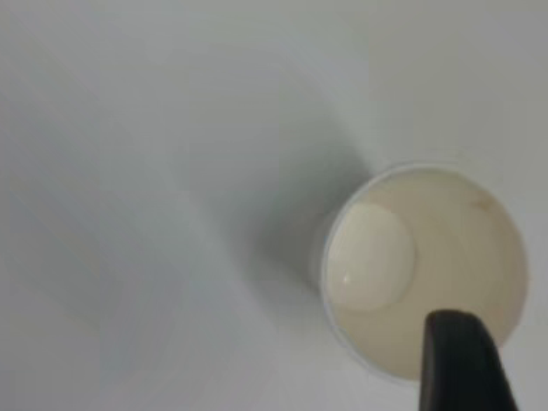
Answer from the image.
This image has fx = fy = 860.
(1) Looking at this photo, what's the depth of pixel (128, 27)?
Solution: 43.9 cm
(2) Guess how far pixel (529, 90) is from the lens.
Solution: 46.8 cm
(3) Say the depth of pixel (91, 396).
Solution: 44.4 cm
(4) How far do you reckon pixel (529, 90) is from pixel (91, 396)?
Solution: 28.3 cm
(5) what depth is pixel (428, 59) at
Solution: 46.0 cm
